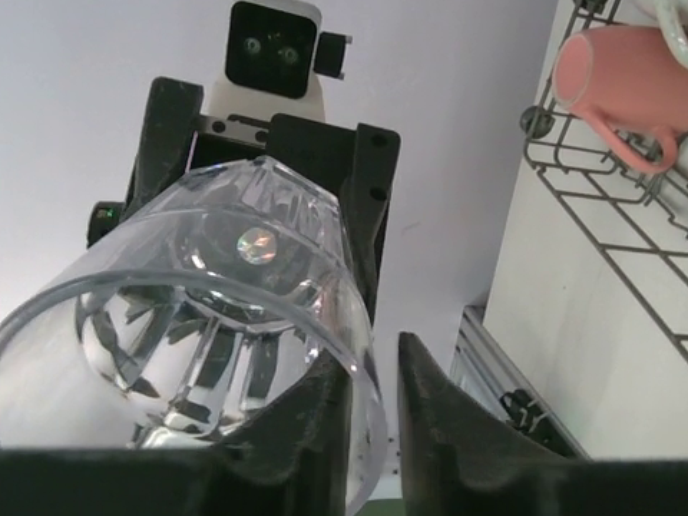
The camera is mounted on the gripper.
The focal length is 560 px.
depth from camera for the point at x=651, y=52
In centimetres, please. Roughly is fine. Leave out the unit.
40

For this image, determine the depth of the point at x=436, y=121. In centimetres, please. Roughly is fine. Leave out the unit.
77

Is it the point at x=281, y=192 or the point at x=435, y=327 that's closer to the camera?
point at x=281, y=192

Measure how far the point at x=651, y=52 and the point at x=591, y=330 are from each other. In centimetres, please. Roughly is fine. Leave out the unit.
28

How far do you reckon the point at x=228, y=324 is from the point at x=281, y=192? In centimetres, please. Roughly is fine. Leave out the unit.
5

